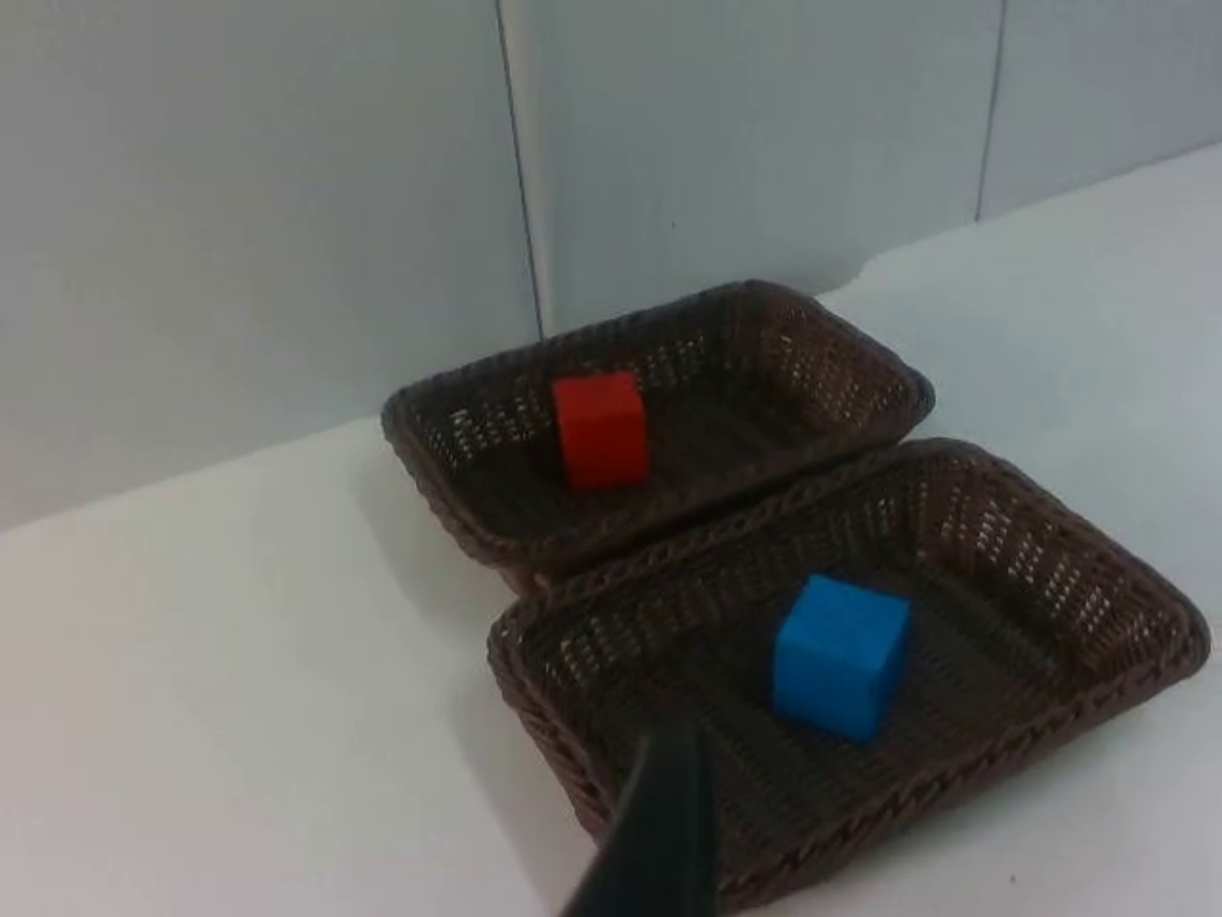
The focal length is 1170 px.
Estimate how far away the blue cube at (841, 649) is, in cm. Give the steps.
Physical size ≈ 6.7 cm
Edge pixels: (820, 726), (858, 588)
Size in pixels = sqrt((858 - 820)^2 + (726 - 588)^2) = 143 px
Depth = focal length * physical size / size in pixels = 1170 * 6.7 / 143 = 54.8 cm
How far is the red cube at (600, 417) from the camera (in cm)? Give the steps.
Physical size ≈ 6.4 cm
Edge pixels: (595, 377), (609, 483)
Size in pixels = sqrt((609 - 595)^2 + (483 - 377)^2) = 107 px
Depth = focal length * physical size / size in pixels = 1170 * 6.4 / 107 = 70.0 cm
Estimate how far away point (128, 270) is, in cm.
68.3
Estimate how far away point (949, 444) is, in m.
0.636
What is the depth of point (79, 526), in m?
0.736
